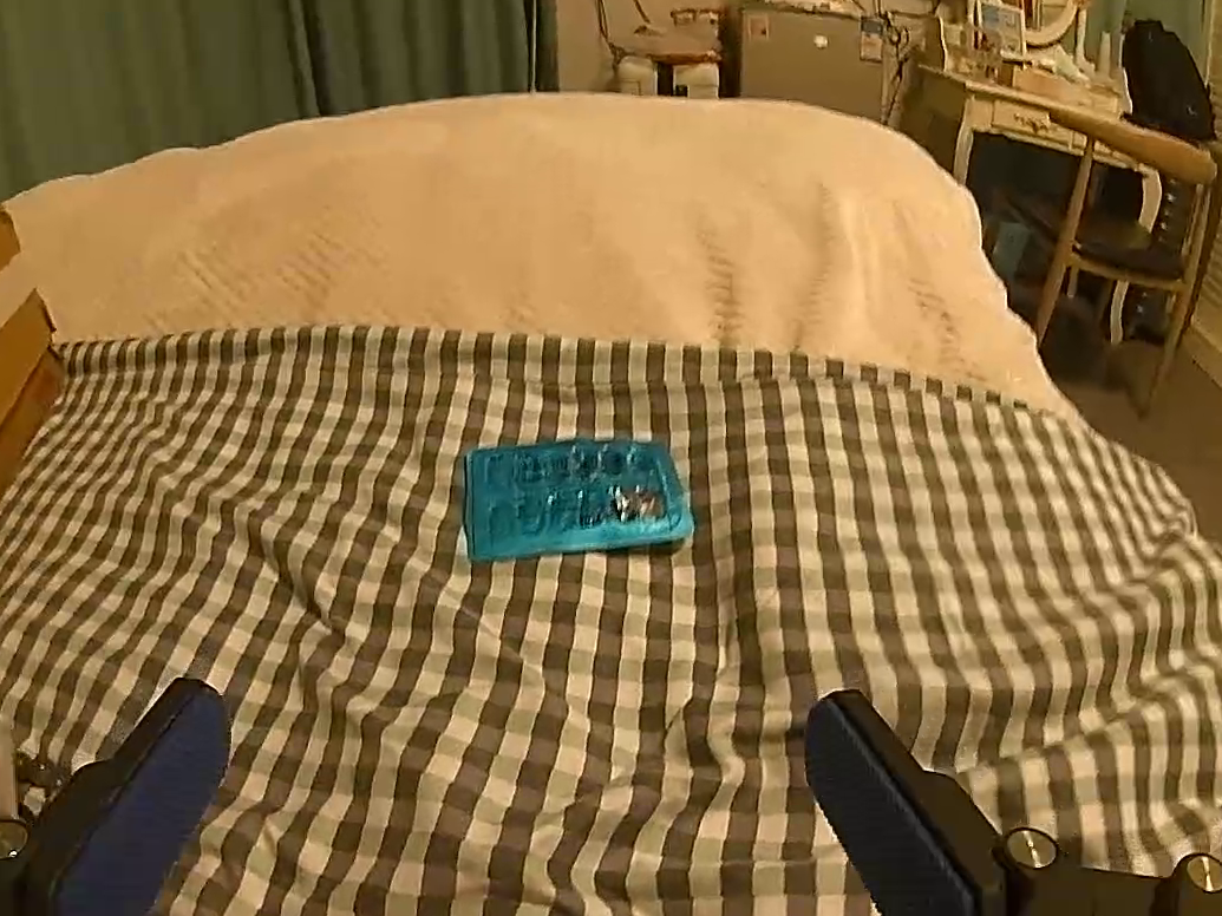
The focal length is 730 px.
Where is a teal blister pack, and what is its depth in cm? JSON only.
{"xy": [595, 492], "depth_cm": 31.8}
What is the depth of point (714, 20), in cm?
165.1
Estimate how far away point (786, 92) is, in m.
1.587
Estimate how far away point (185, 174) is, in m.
0.598
